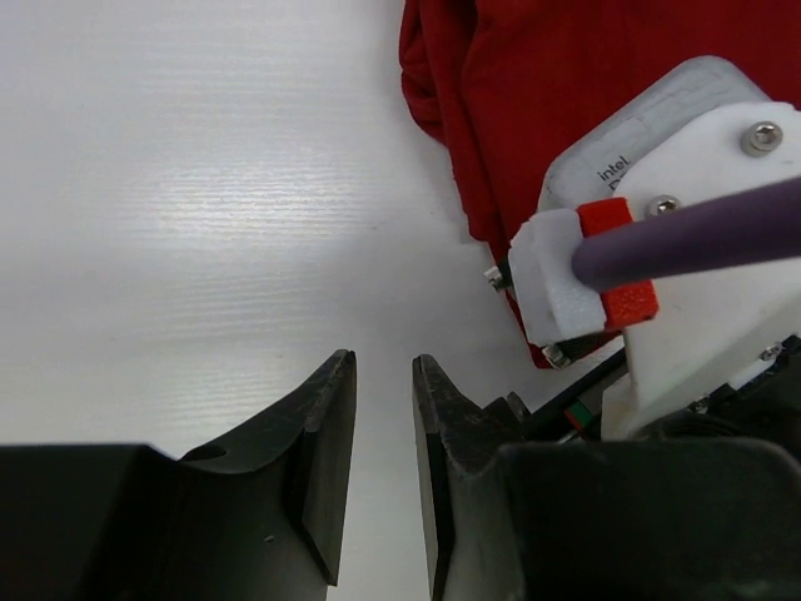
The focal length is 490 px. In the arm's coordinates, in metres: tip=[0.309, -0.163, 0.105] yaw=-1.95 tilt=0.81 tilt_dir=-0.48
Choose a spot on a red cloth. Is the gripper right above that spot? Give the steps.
Red cloth: at (507, 80)
Going straight down, the gripper lands at: (373, 324)
Error right in the image ≈ 0.058 m
Error up in the image ≈ 0.107 m
Image right, in the arm's axes = (cos(yaw), sin(yaw)) = (cos(-1.95), sin(-1.95)) = (-0.370, -0.929)
Image up, in the arm's axes = (-sin(yaw), cos(yaw)) = (0.929, -0.370)
Move = error right · image right + error up · image up = 0.058 · (-0.370, -0.929) + 0.107 · (0.929, -0.370) = (0.078, -0.093) m
Goal = tip + move = (0.309, -0.163) + (0.078, -0.093) = (0.387, -0.256) m
Length of the move = √(0.078² + (-0.093)²) = 0.121 m
Lined up (within 0.02 m)? 0.121 ≥ 0.02, so no
